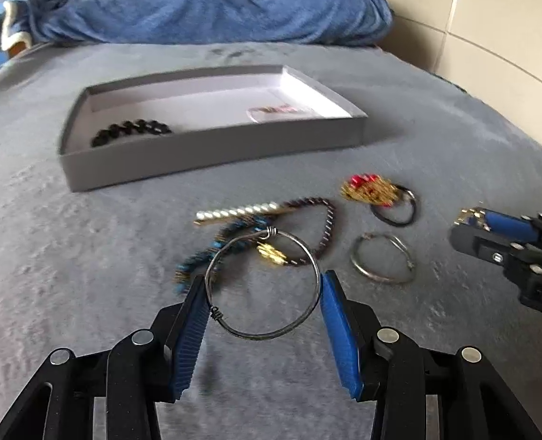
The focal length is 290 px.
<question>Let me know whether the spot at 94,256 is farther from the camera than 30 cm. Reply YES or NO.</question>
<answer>NO.</answer>
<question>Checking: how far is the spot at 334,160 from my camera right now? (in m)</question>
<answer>It's about 0.275 m away.</answer>
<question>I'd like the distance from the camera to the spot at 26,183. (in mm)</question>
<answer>That's 197 mm.</answer>
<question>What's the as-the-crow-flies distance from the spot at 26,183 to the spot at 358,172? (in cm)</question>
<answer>approx 31.4 cm</answer>
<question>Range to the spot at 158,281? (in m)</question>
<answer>I'd say 0.157 m.</answer>
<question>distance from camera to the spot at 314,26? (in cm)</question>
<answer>About 79.8 cm from the camera.</answer>
